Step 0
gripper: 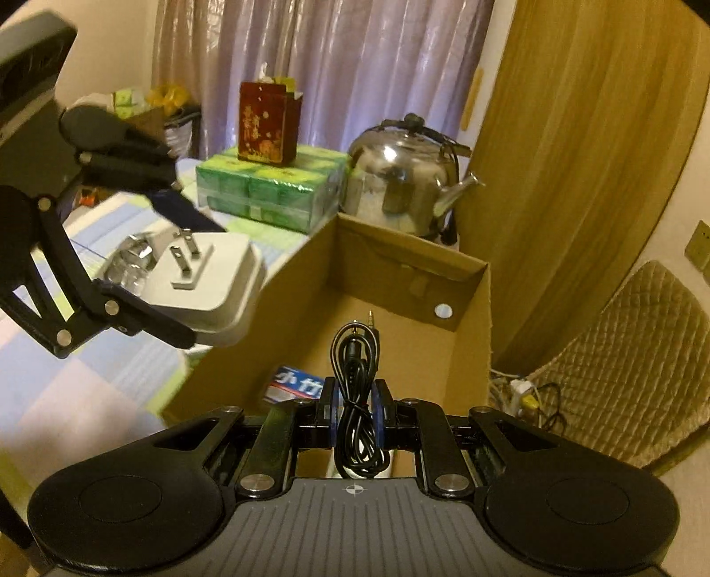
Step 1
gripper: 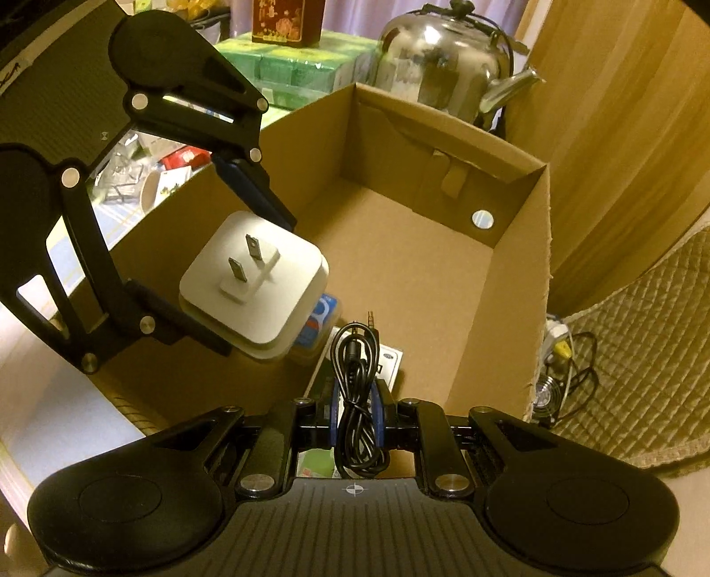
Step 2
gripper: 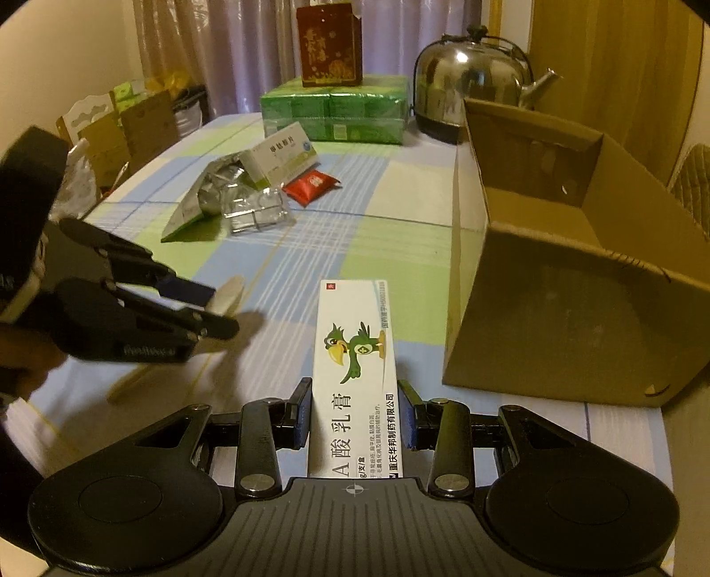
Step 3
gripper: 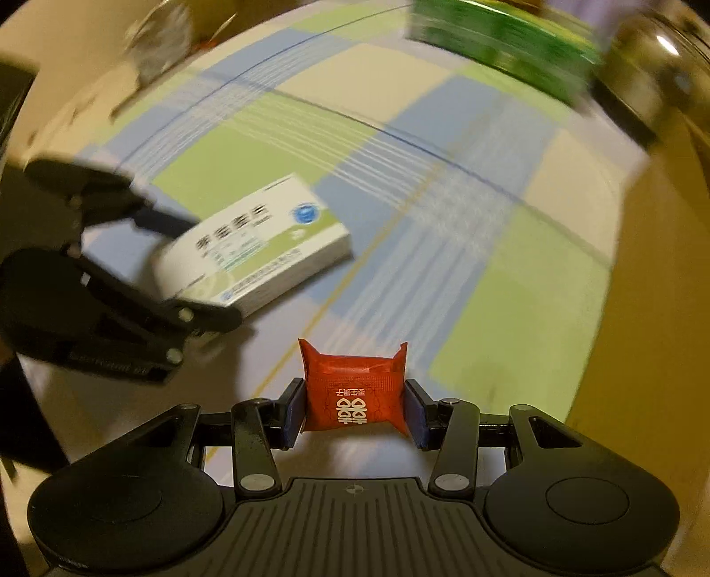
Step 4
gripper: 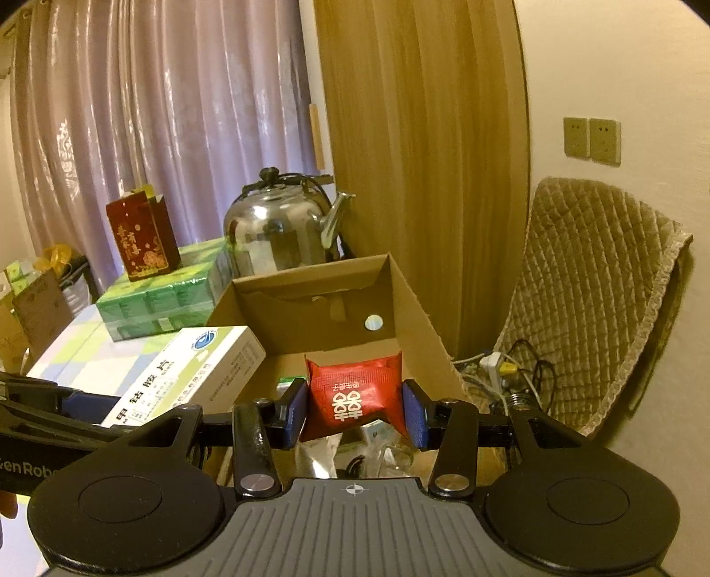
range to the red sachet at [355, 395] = 13.0cm
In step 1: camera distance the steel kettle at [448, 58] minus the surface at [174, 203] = 18.5cm
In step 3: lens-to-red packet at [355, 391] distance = 13.4cm
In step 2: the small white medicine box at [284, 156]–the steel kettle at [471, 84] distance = 34.2cm
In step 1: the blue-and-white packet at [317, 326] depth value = 23.2cm
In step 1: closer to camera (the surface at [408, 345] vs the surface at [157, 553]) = the surface at [157, 553]
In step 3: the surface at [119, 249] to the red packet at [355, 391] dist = 22.2cm
